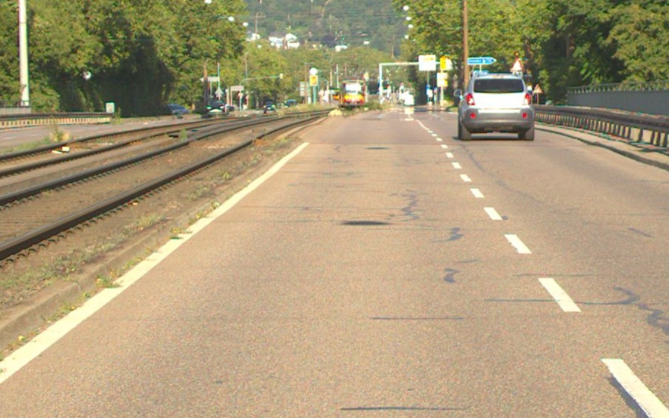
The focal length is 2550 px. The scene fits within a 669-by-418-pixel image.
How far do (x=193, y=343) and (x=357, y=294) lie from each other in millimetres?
3709

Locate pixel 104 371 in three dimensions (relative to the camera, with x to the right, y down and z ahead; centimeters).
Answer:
(-122, 86, 1364)

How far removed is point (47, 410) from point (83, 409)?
0.17m

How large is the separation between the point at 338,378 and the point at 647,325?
3.49 m

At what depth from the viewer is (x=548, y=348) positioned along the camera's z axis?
14893 millimetres

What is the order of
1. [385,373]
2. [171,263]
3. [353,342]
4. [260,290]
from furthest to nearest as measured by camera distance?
[171,263], [260,290], [353,342], [385,373]

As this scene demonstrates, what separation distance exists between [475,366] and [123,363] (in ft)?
6.34

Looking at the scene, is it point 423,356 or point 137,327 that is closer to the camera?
point 423,356

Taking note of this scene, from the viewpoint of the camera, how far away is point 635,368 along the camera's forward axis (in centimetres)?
1389

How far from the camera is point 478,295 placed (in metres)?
18.6

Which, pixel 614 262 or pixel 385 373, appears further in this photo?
pixel 614 262

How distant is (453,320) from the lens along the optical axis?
16717mm

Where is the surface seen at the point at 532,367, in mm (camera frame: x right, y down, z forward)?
(1073, 856, 13844)

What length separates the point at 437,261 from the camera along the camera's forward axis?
72.3ft

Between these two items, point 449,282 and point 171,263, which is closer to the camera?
point 449,282

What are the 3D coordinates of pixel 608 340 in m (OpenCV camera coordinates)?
(1.65, 0.79, 15.37)

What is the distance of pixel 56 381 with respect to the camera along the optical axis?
1327cm

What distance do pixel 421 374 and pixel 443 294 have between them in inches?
195

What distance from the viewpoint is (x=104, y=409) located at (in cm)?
1209

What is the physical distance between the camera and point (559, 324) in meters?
16.3

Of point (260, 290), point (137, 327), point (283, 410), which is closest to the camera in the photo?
point (283, 410)

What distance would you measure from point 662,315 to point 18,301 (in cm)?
425

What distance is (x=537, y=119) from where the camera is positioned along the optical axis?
205 ft
